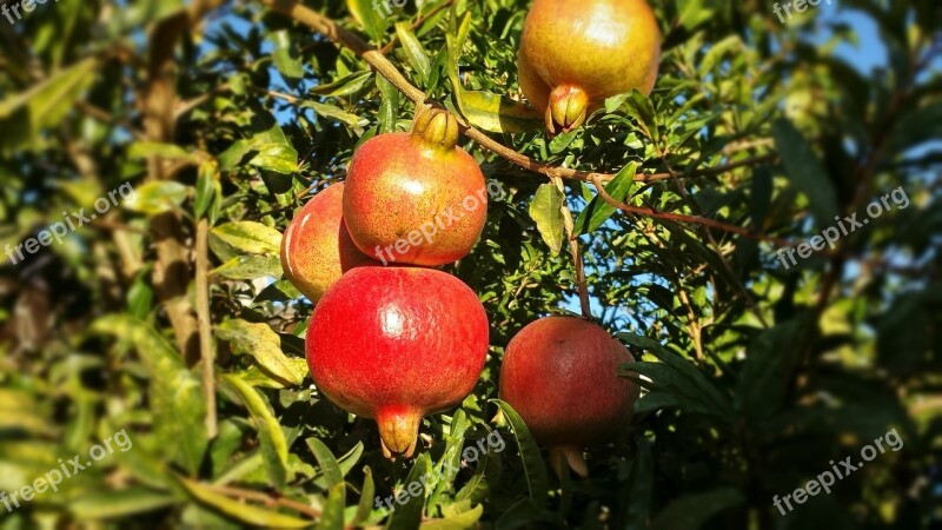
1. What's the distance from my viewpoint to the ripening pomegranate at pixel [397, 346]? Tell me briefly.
I'd say 0.587 metres.
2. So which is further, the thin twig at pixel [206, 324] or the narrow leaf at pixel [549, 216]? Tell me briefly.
the narrow leaf
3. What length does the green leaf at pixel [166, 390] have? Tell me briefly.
Roughly 0.066 metres at its longest.
